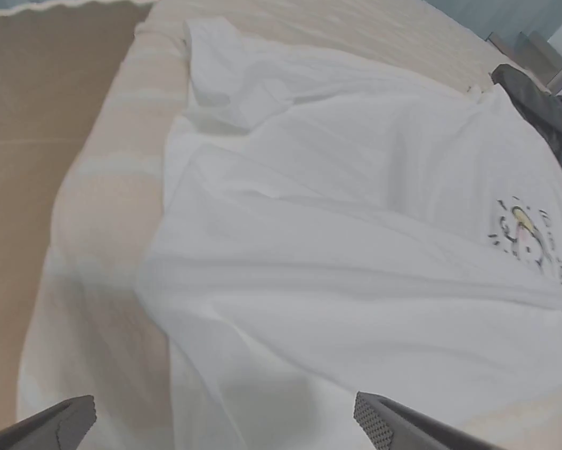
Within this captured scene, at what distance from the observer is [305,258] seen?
0.499ft

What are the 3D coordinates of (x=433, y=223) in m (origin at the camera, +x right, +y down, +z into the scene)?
(0.125, -0.004, 0.218)

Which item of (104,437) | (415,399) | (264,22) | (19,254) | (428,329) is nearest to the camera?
(104,437)

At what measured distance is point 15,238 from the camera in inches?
17.82

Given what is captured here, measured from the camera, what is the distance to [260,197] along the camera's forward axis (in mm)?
166

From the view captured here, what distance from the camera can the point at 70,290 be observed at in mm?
118

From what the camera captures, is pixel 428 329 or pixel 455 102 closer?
pixel 428 329

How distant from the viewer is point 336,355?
0.412 feet

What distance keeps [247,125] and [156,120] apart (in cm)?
6.9

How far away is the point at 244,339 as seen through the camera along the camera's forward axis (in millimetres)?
120

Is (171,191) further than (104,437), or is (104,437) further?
(171,191)

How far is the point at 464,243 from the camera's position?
0.205 metres

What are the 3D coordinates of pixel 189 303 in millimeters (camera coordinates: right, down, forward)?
(-43, 37, 122)

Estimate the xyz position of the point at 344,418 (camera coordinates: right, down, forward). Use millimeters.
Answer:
(34, 89, 113)

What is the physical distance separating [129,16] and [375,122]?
4.521ft

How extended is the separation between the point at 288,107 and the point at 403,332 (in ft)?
0.618

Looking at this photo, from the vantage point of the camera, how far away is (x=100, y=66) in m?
0.791

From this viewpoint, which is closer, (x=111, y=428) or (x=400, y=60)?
(x=111, y=428)

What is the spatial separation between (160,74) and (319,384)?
26.8 centimetres

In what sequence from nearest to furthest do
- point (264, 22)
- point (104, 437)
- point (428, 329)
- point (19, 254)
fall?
1. point (104, 437)
2. point (428, 329)
3. point (264, 22)
4. point (19, 254)

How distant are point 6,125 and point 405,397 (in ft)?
3.530

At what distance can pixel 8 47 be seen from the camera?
72.6 cm

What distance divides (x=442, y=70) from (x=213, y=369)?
60.1cm
